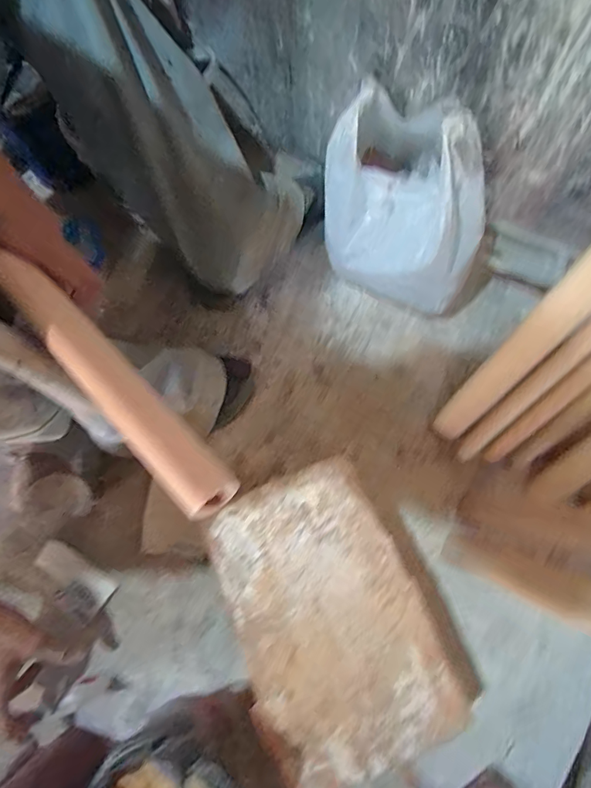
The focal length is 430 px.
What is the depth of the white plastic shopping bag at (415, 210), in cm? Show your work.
Edges: (371, 77), (373, 295)
Actual size ≈ 25.5 cm
Apparent size = sqrt((373 - 371)^2 + (295 - 77)^2) = 218 px
Depth = focal length * actual size / apparent size = 430 * 25.5 / 218 = 50.3 cm
